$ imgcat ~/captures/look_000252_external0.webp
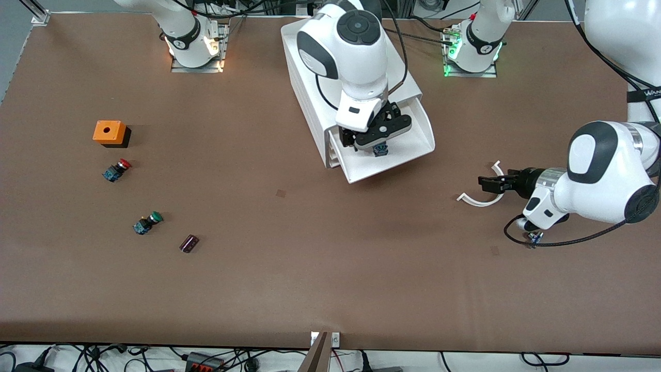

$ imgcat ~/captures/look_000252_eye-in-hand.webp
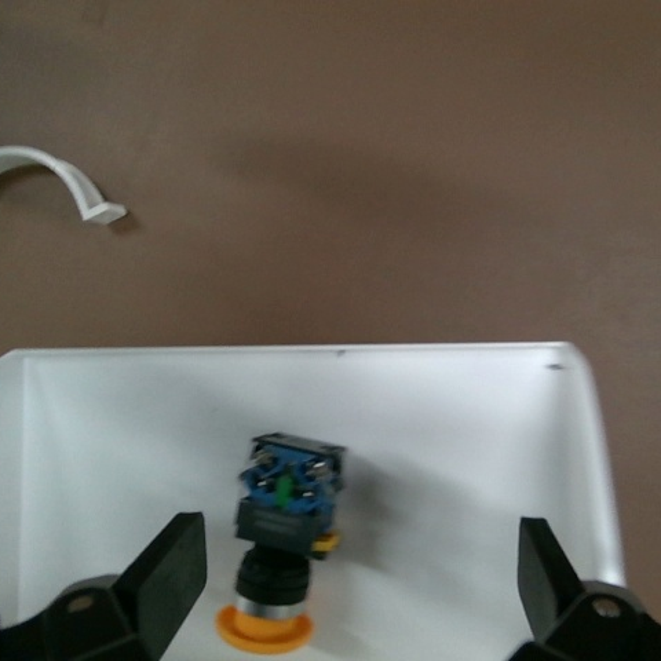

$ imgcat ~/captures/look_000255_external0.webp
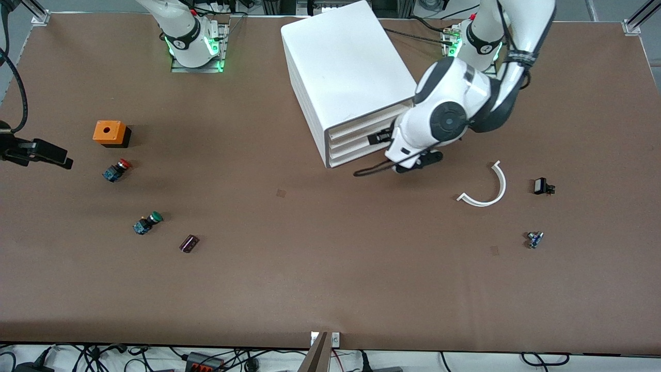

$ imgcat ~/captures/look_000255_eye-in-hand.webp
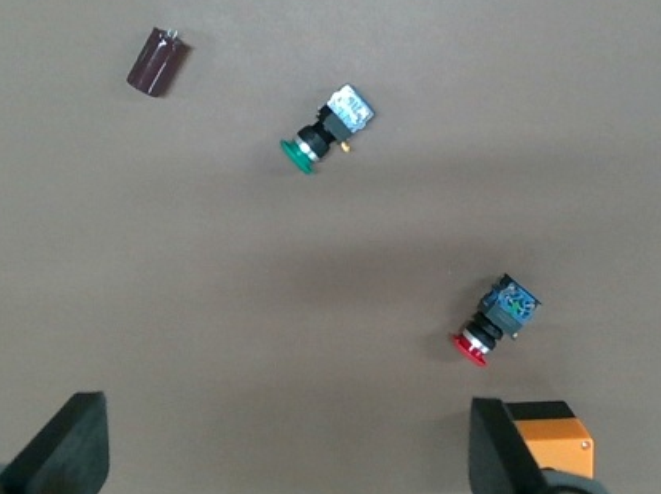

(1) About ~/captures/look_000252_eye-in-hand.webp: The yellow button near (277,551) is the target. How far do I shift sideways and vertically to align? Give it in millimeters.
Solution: Roughly 39 millimeters to the left and 35 millimeters down.
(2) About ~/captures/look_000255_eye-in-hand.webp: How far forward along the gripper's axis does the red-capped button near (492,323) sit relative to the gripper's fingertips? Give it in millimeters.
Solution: 361 millimeters along the approach axis.
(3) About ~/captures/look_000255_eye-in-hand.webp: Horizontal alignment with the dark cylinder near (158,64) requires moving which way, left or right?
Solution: Left.
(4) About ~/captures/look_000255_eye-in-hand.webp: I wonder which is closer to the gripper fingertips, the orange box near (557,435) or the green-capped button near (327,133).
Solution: The green-capped button is nearer.
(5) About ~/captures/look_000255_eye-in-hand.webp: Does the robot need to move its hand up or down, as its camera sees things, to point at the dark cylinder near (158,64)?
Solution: Shift up.
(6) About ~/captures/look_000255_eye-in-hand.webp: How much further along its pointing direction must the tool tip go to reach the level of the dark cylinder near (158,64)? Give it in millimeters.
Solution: 358 millimeters.
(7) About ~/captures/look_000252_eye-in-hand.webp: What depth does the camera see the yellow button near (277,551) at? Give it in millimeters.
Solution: It's roughly 216 millimeters from the lens.
